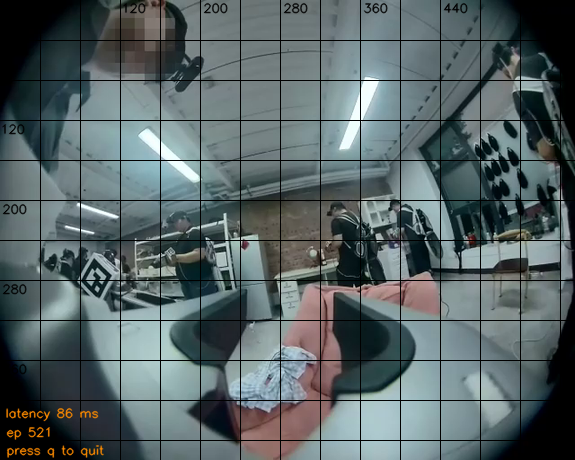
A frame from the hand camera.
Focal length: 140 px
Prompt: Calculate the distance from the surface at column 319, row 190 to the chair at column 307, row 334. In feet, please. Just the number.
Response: 9.6

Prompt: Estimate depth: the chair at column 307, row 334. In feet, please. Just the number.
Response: 1.8

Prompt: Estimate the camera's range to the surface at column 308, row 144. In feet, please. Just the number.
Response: 7.4

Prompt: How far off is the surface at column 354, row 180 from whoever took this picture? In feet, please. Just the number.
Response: 10.2

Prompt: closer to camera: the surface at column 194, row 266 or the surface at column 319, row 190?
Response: surface at column 194, row 266

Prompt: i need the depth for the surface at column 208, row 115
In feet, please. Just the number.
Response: 4.2

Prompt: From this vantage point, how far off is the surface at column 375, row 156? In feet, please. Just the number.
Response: 9.1

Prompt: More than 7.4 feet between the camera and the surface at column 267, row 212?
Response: Yes.

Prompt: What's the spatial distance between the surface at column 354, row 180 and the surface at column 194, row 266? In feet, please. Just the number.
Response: 11.5

